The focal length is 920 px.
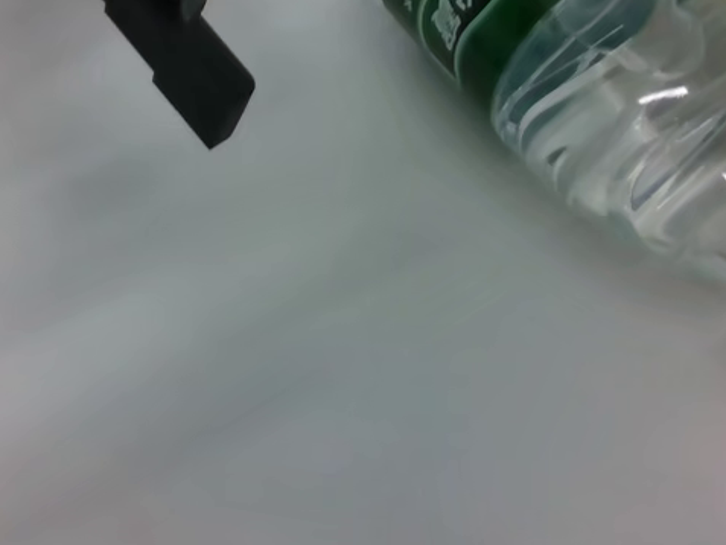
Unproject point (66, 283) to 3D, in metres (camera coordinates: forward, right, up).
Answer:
(0.276, -0.089, -0.003)

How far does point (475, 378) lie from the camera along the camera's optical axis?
0.802 ft

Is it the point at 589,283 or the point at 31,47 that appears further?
the point at 31,47

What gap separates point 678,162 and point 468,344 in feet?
0.24

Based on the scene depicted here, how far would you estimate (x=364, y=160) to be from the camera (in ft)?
0.91

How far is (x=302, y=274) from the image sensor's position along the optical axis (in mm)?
265

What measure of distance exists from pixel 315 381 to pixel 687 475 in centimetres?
9.5

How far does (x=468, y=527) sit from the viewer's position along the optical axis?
0.23 meters

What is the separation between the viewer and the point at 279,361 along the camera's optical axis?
0.836 feet

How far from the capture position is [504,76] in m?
0.23

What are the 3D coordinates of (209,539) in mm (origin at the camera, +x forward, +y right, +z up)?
(237, -39, -68)

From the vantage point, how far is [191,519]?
24.0 centimetres

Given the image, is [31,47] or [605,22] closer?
[605,22]

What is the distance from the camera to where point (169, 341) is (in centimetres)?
26.2

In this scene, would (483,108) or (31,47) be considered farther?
(31,47)

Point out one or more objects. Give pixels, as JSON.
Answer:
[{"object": "clear bottle", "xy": [597, 104]}]

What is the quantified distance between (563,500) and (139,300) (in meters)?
0.13

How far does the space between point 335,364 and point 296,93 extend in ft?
0.30
